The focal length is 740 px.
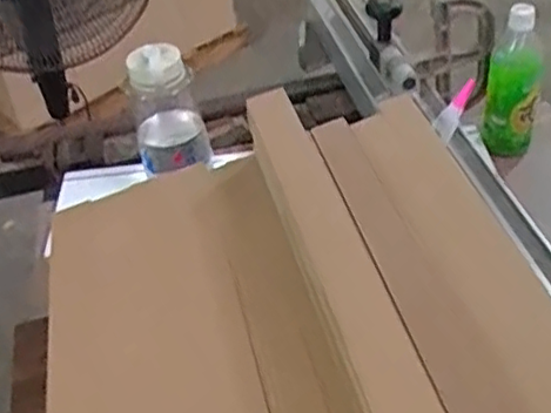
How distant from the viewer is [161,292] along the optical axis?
0.595m

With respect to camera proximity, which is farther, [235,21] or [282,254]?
[235,21]

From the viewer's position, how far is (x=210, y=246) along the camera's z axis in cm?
62.2

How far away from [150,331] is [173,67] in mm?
367

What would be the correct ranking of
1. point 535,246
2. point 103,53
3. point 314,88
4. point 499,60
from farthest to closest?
point 103,53 → point 314,88 → point 499,60 → point 535,246

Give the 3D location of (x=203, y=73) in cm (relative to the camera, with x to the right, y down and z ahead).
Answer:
(-25.4, -47.4, 264.1)

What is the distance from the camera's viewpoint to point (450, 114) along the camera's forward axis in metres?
0.854

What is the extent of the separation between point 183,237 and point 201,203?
6.7 cm

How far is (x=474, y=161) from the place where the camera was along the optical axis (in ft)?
2.688

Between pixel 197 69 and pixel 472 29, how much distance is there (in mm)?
1790

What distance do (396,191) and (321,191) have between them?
9.9 centimetres

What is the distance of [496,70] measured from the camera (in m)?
0.909

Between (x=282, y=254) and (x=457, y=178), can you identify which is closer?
(x=282, y=254)

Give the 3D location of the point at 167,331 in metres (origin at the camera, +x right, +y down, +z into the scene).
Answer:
(-0.086, 0.100, 0.595)

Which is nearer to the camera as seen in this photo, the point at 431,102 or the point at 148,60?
the point at 148,60

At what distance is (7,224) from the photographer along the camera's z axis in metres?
2.603

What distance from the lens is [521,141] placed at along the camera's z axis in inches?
38.01

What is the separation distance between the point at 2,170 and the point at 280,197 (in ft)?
2.687

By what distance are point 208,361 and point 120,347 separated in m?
0.075

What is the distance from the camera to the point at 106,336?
22.77 inches

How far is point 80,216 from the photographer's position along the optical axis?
2.451 feet

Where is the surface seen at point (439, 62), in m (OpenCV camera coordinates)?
(0.208, -0.182, 0.925)

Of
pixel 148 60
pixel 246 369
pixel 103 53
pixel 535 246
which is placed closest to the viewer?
pixel 246 369
